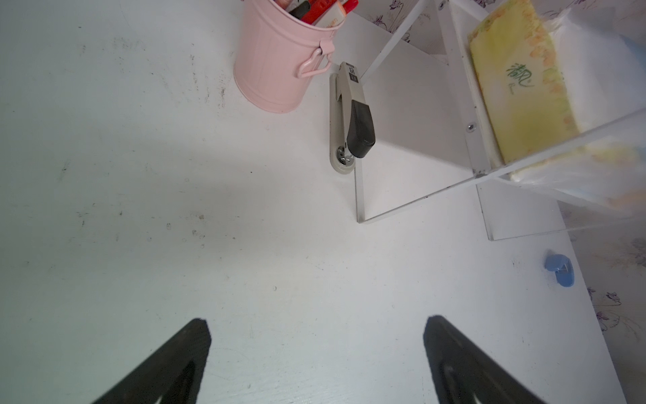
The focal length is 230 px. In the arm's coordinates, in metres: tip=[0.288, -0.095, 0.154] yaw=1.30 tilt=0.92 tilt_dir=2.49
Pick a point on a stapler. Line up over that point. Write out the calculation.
Stapler: at (351, 115)
Spot straight below the gripper: (253, 306)
Offset right in the image ≈ 0.089 m
Offset up in the image ≈ 0.202 m
Image right, in the arm's axes = (cos(yaw), sin(yaw)) = (cos(1.30), sin(1.30)) = (0.267, 0.964)
Image up, in the arm's axes = (-sin(yaw), cos(yaw)) = (-0.964, 0.267)
Move = offset right × image right + offset up × image up = 0.089 × (0.267, 0.964) + 0.202 × (-0.964, 0.267) = (-0.171, 0.140) m
New position = tip + move = (0.288, -0.095) + (-0.171, 0.140) = (0.117, 0.045) m
Length of the move = √((-0.171)² + 0.140²) = 0.221 m
Already lined up (within 0.02 m)? 0.221 ≥ 0.02, so no
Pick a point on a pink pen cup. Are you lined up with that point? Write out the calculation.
Pink pen cup: at (276, 66)
Spot straight below the gripper: (253, 306)
Offset right in the image ≈ -0.011 m, after correcting for the viewing angle (in raw pixels, the point is right of the landing spot)
Offset up in the image ≈ 0.210 m
Image right, in the arm's axes = (cos(yaw), sin(yaw)) = (cos(1.30), sin(1.30)) = (0.267, 0.964)
Image up, in the arm's axes = (-sin(yaw), cos(yaw)) = (-0.964, 0.267)
Move = offset right × image right + offset up × image up = -0.011 × (0.267, 0.964) + 0.210 × (-0.964, 0.267) = (-0.205, 0.045) m
New position = tip + move = (0.288, -0.095) + (-0.205, 0.045) = (0.083, -0.050) m
Length of the move = √((-0.205)² + 0.045²) = 0.210 m
Lined up (within 0.02 m)? 0.210 ≥ 0.02, so no
